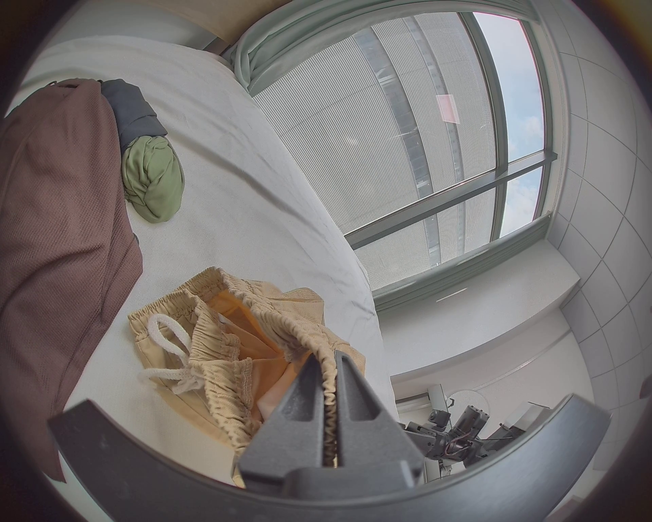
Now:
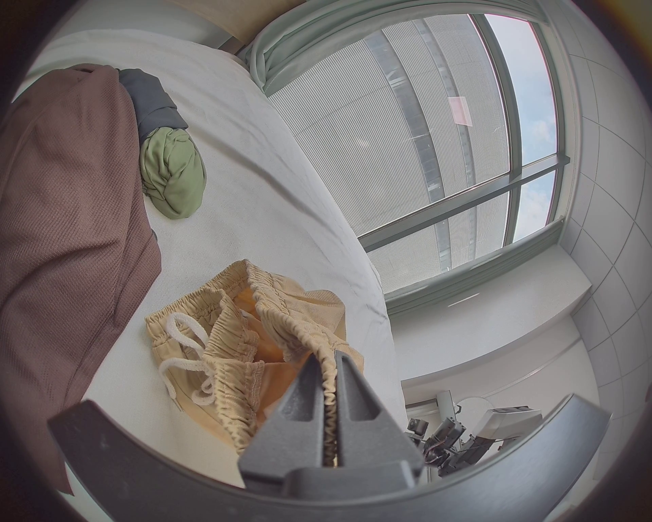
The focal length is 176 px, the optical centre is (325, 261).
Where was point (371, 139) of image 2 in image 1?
[356, 137]
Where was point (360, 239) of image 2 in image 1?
[347, 236]
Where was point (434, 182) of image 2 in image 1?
[423, 179]
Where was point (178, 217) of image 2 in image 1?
[158, 221]
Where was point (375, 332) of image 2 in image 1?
[361, 329]
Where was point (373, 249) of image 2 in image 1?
[360, 246]
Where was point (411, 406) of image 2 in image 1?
[402, 401]
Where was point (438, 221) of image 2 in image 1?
[426, 217]
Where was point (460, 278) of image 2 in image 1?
[447, 273]
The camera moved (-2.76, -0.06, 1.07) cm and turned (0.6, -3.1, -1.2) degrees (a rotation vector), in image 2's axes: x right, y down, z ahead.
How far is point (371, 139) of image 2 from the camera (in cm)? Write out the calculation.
Same point in image 1: (356, 137)
Lens distortion: too large to triangulate
Depth ≈ 100.4 cm
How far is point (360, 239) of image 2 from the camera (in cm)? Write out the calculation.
Same point in image 1: (347, 236)
Lens distortion: small
Corrected for the turn = (347, 236) rotated by (-0.6, 3.1, 1.2) degrees = (357, 238)
Disparity in x = 357 - 360 = -3 px, too small to triangulate
Depth ≈ 154.1 cm
